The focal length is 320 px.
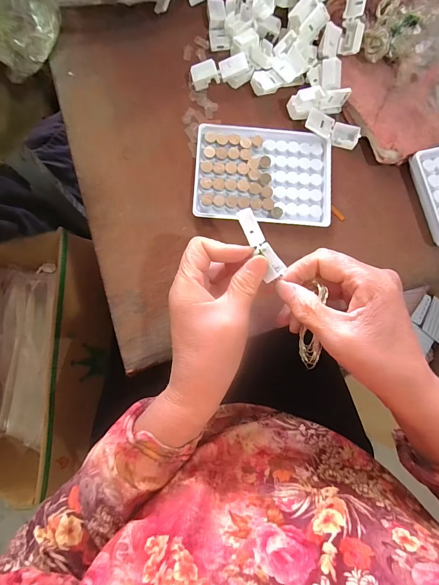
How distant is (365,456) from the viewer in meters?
0.285

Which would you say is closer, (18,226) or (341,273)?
(341,273)

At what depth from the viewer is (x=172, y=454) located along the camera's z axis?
0.749 feet

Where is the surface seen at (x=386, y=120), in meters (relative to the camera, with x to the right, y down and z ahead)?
(0.163, -0.168, 0.313)

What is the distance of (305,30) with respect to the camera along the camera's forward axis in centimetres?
30.8

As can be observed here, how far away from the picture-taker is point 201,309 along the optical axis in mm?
216

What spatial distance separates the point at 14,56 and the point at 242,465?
1.390 feet

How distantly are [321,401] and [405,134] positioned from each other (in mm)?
404

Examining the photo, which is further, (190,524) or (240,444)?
(240,444)

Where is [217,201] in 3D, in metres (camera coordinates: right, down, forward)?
(-0.002, -0.084, 0.298)

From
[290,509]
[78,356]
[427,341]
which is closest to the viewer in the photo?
[290,509]

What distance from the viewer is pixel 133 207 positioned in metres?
0.304

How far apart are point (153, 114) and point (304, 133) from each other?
0.152 metres

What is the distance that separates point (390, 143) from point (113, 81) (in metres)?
0.283

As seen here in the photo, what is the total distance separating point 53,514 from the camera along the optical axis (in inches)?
9.38

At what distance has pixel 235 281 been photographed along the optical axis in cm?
22.8

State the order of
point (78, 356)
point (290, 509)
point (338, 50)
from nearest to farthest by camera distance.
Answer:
point (290, 509), point (338, 50), point (78, 356)

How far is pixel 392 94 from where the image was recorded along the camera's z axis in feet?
1.057

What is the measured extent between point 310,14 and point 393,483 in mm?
420

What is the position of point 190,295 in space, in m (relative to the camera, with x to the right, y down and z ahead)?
(-0.020, 0.002, 0.217)

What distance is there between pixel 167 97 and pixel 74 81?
9.5cm

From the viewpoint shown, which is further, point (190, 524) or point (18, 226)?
point (18, 226)

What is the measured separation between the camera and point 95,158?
0.306 meters
